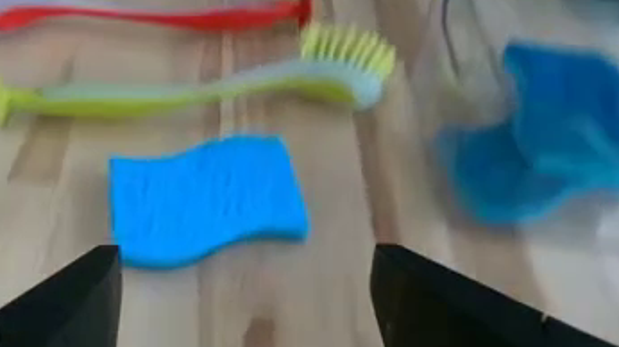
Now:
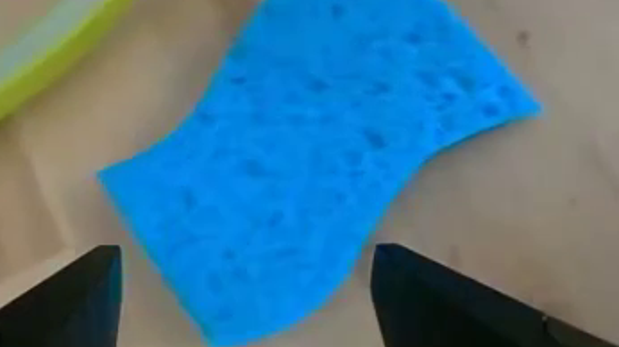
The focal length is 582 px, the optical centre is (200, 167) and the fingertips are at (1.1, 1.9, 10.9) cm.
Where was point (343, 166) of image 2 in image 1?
[221, 212]
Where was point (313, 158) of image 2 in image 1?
[210, 202]
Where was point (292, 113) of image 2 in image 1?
[211, 181]
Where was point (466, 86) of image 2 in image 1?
[286, 209]
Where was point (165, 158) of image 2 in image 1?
[145, 168]
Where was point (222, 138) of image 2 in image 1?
[175, 175]
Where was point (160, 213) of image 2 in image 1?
[128, 187]
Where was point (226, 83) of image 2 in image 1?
[190, 156]
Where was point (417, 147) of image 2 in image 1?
[255, 222]
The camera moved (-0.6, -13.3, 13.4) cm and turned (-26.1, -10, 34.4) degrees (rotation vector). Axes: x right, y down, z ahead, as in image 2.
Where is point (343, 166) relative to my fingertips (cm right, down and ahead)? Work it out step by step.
Same point in image 1: (221, 212)
Lens distortion: small
Without the rotation = (221, 212) rotated by (26.1, 10, -34.4) degrees = (266, -105)
Parallax in y = -105 - 166 = -271 px
Pixels from centre = -105 - 167 = -272 px
Depth = (focal length * move down - pixels from centre * move ahead) / parallax = (582 * (-13.3) - (-272) * 13.4) / (-271) = (-7740.6 - (-3644.8)) / (-271) = -4095.8 / (-271) = 15.1 cm
Right of the camera = (x - centre x) * depth / focal length = (343 - 200) * 15.1 / 582 = 3.7 cm
Down from the camera = (y - centre y) * depth / focal length = (166 - 167) * 15.1 / 582 = 0.0 cm
Offset = (right, down, depth) - fingertips = (3.7, 0.0, 15.1) - (1.1, 1.9, 10.9) = (2.6, -1.9, 4.2) cm
If I closed now, would that point be between the fingertips? no
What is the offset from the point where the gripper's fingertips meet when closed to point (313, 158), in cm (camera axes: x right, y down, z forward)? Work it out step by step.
Same point in image 1: (210, 202)
Lens distortion: small
Without the rotation = (210, 202) rotated by (26.1, 10, -34.4) degrees = (249, -107)
Parallax in y = -107 - 158 = -265 px
Pixels from centre = -107 - 167 = -274 px
Depth = (focal length * move down - pixels from centre * move ahead) / parallax = (582 * (-13.3) - (-274) * 13.4) / (-265) = (-7740.6 - (-3671.6)) / (-265) = -4069 / (-265) = 15.4 cm
Right of the camera = (x - centre x) * depth / focal length = (313 - 200) * 15.4 / 582 = 3.0 cm
Down from the camera = (y - centre y) * depth / focal length = (158 - 167) * 15.4 / 582 = -0.2 cm
Offset = (right, down, depth) - fingertips = (3.0, -0.2, 15.4) - (1.1, 1.9, 10.9) = (1.9, -2.1, 4.5) cm
If I closed now, would that point be between the fingertips? no
